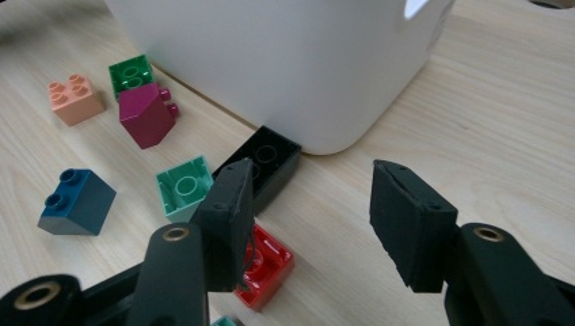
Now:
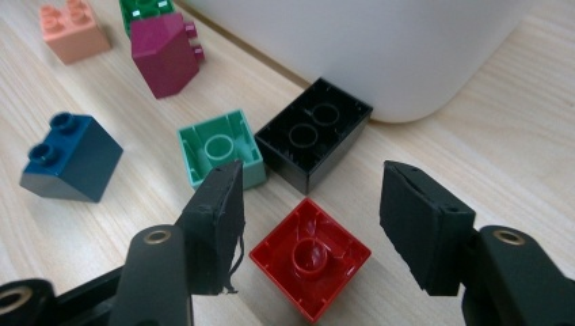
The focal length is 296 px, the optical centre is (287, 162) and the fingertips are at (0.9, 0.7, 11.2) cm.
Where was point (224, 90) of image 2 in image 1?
[195, 137]
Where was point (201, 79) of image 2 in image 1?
[176, 130]
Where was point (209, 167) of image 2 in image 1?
[181, 201]
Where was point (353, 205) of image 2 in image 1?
[292, 222]
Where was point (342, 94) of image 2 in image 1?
[278, 137]
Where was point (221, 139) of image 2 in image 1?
[188, 179]
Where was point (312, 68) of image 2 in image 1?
[259, 118]
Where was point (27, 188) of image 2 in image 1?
[43, 228]
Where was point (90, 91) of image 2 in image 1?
[89, 146]
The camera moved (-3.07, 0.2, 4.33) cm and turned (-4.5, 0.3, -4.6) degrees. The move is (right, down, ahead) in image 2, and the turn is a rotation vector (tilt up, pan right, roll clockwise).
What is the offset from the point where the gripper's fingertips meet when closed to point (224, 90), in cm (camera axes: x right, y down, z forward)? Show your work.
Match in image 1: (195, 137)
Lens distortion: small
Corrected for the turn = (195, 137) rotated by (4.5, -0.3, 4.6) degrees = (196, 106)
Disparity in x = 196 - 224 = -28 px
Pixels from centre = 196 - 287 = -91 px
Depth = (focal length * move right - pixels from centre * move ahead) / disparity = (296 * (-3.07) - (-91) * 4.33) / (-28) = (-908.72 - (-394.03)) / (-28) = -514.69 / (-28) = 18.4 cm
Right of the camera = (x - centre x) * depth / focal length = (224 - 287) * 18.4 / 296 = -3.9 cm
Down from the camera = (y - centre y) * depth / focal length = (90 - 162) * 18.4 / 296 = -4.5 cm
Offset = (right, down, depth) - fingertips = (-3.9, -4.5, 18.4) - (0.9, 0.7, 11.2) = (-4.8, -5.2, 7.2) cm
If I closed now, would that point be between the fingertips? no
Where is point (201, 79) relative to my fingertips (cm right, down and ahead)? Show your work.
Match in image 1: (176, 130)
Lens distortion: small
Corrected for the turn = (176, 130) rotated by (4.5, -0.3, 4.6) degrees = (177, 97)
Disparity in x = 177 - 201 = -24 px
Pixels from centre = 177 - 287 = -110 px
Depth = (focal length * move right - pixels from centre * move ahead) / disparity = (296 * (-3.07) - (-110) * 4.33) / (-24) = (-908.72 - (-476.3)) / (-24) = -432.42 / (-24) = 18.0 cm
Right of the camera = (x - centre x) * depth / focal length = (201 - 287) * 18.0 / 296 = -5.2 cm
Down from the camera = (y - centre y) * depth / focal length = (79 - 162) * 18.0 / 296 = -5.0 cm
Offset = (right, down, depth) - fingertips = (-5.2, -5.0, 18.0) - (0.9, 0.7, 11.2) = (-6.1, -5.7, 6.8) cm
If I closed now, would that point be between the fingertips? no
